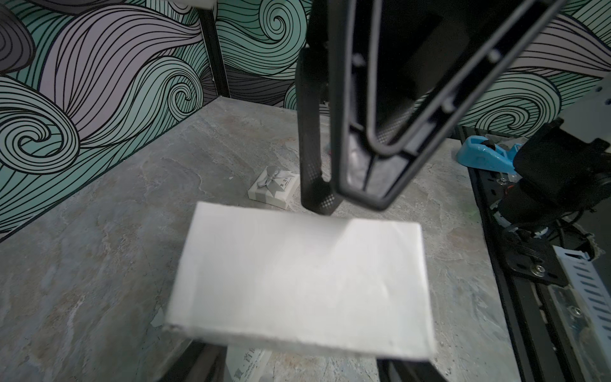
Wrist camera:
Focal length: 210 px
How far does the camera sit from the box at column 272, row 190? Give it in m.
0.384 meters
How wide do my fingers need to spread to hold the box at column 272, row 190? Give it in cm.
7.4 centimeters
